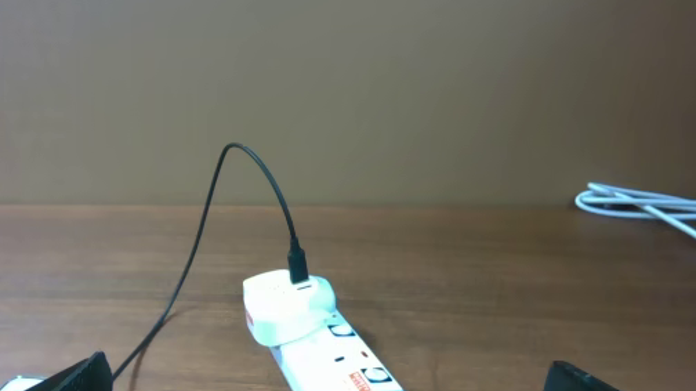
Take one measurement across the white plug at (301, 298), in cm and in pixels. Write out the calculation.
Real size ≈ 6.9 cm
Edge pixels: (246, 317), (331, 289)
Size in pixels = √((331 - 246)² + (317 - 289)²) = 89 px
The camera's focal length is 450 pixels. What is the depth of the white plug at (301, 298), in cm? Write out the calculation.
Distance = focal length · real size / size in pixels = 450 · 6.9 / 89 = 34.9 cm
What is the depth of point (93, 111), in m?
0.613
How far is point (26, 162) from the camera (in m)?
0.651
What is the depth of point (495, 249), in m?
0.524
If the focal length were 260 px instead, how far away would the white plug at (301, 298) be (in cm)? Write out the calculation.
Distance = focal length · real size / size in pixels = 260 · 6.9 / 89 = 20.2 cm
